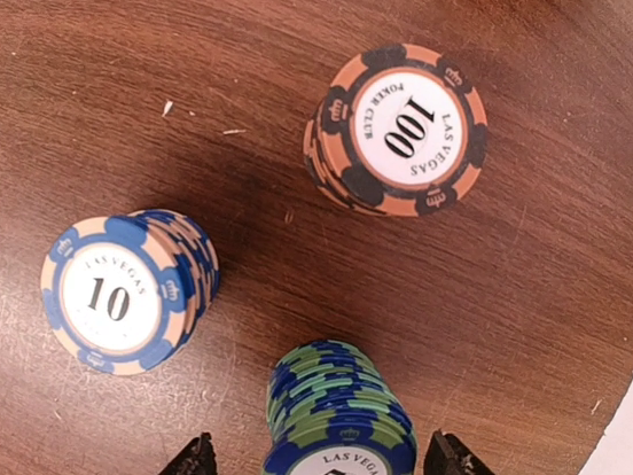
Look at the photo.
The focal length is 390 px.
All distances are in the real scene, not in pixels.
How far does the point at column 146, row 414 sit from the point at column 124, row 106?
11.0 cm.
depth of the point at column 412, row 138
8.3 cm.
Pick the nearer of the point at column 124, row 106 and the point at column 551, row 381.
The point at column 124, row 106.
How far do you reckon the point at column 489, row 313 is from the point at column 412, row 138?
8.4 cm.
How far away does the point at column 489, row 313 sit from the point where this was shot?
13.4 cm.
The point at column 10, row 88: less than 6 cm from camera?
No.
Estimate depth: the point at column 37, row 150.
11.0 cm.
